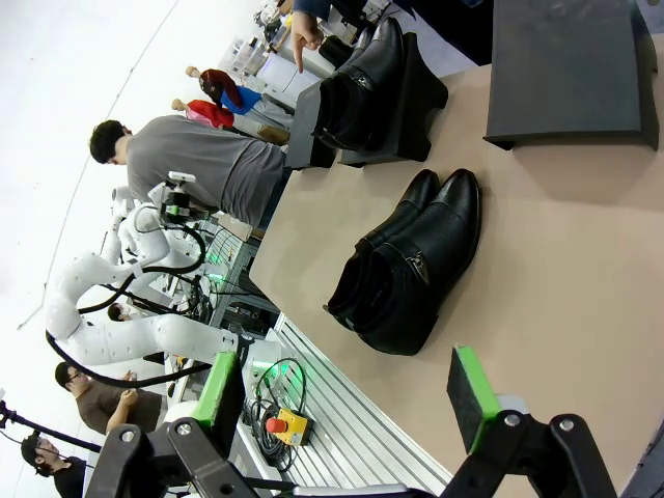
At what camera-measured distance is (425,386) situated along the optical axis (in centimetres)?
45.6

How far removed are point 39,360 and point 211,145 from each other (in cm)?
314.7

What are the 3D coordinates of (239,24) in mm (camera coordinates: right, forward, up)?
(-935, 3178, 2318)

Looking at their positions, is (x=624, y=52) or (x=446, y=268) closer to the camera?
(x=624, y=52)

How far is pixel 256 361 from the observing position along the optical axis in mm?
1089

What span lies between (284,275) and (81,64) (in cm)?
331.6

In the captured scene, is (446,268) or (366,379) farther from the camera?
(366,379)

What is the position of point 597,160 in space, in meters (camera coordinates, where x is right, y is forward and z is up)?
(0.302, 0.345, 0.110)

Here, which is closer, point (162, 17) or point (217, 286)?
point (217, 286)

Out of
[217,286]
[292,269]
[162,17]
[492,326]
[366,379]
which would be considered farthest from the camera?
[162,17]

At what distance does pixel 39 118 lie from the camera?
100.38 inches

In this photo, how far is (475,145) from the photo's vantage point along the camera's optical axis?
21.20 inches

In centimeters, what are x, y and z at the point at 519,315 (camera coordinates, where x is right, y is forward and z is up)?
(20.7, 37.9, -6.6)

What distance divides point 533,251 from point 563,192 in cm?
8.0

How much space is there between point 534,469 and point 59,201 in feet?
12.39

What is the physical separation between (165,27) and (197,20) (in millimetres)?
327

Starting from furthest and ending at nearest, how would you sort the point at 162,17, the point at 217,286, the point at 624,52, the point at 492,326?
the point at 162,17
the point at 217,286
the point at 492,326
the point at 624,52

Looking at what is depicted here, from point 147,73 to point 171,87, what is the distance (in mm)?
287

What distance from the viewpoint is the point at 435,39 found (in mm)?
2358

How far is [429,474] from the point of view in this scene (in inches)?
21.07

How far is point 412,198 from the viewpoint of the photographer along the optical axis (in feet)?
1.83

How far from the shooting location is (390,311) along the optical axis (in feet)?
1.49

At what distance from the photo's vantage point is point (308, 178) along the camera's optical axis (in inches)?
44.02
